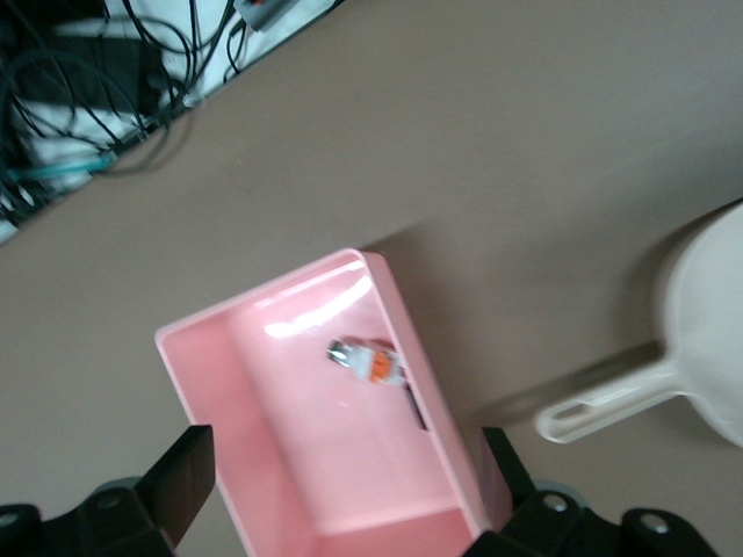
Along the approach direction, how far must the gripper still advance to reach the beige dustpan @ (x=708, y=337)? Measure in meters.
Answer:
0.255
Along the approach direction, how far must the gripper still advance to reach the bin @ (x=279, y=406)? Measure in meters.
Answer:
0.372
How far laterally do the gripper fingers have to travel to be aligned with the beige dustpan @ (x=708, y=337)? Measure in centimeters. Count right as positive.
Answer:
+32.3
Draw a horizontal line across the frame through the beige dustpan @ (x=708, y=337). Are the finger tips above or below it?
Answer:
below
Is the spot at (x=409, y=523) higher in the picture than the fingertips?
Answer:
no
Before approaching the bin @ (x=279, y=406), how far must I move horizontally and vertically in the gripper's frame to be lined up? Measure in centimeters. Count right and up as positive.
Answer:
[-10.7, -12.1]
